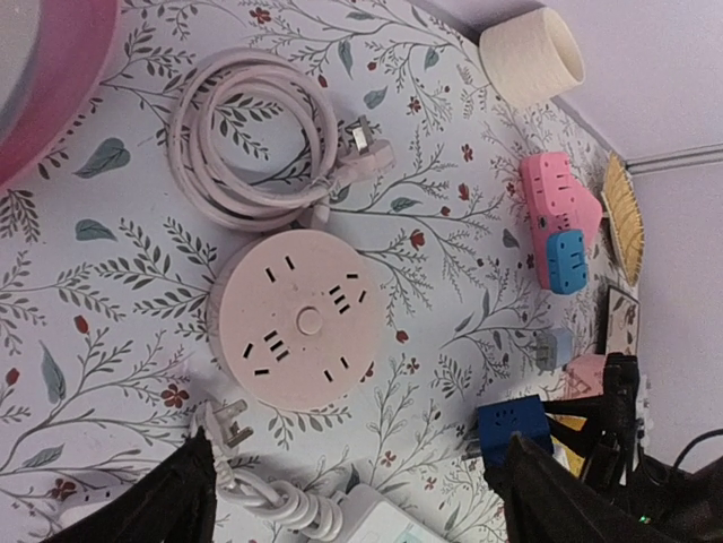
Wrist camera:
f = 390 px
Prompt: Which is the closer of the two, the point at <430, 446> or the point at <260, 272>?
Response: point at <260, 272>

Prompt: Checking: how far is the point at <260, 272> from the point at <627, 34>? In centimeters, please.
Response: 49.1

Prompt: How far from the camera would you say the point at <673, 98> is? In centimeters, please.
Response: 43.3

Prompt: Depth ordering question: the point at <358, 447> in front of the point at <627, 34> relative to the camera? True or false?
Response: true

